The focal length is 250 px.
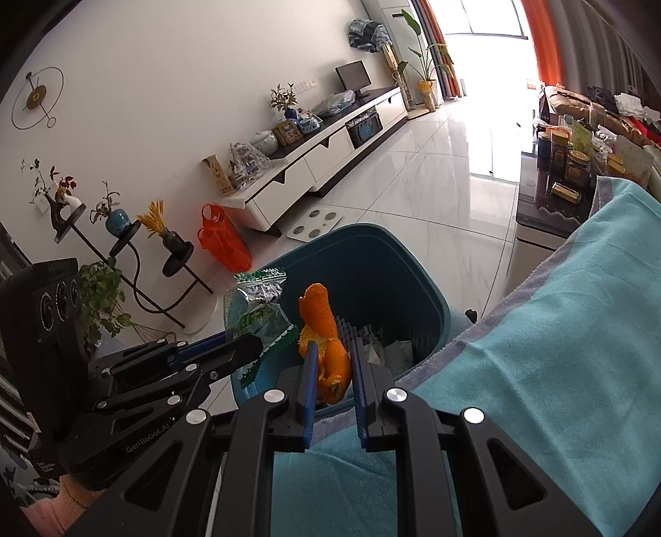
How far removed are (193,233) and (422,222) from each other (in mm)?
1377

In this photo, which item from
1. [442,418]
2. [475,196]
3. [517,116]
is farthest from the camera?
[517,116]

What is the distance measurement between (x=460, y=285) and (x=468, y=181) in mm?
832

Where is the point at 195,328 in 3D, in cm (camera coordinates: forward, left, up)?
(140.3, 85.7, -26.7)

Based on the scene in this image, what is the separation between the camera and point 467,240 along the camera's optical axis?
1.070m

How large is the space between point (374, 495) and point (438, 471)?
0.190 feet

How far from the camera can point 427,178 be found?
147.9 cm

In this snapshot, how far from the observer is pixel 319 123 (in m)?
1.596

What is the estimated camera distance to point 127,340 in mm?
1278

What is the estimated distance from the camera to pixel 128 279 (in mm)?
1157

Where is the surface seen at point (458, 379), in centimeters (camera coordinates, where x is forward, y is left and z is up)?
(10.6, -6.1, -4.6)

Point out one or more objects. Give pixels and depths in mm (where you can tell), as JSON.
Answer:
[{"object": "turquoise towel", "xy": [558, 331]}, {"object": "bin", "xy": [413, 264], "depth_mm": 236}, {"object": "wrapper", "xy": [258, 310], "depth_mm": 161}, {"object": "peel", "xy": [324, 343], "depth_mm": 142}]

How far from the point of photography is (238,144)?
1.364 meters

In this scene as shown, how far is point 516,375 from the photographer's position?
9.0 centimetres

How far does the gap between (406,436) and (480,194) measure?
5.099 ft

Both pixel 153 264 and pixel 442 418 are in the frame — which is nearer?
pixel 442 418

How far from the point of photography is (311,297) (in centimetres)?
15.8

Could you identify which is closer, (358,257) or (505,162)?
(358,257)
